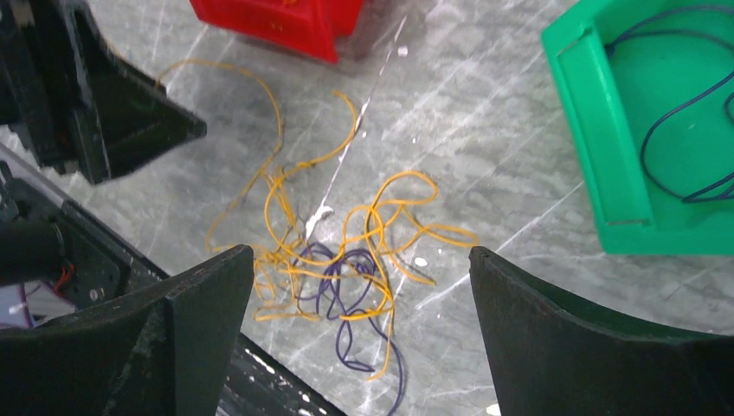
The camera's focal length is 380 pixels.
1. How far forward must the end effector still travel before its fingertips come level with the green plastic bin near (x=605, y=99)?
Around 3 in
2. What's the forward offset of the red plastic bin near (x=297, y=23) from the fingertips along the tool axis?
Around 6 in
3. what's the side-to-side gap from the fingers to the green plastic bin near (x=605, y=99)
4 in right
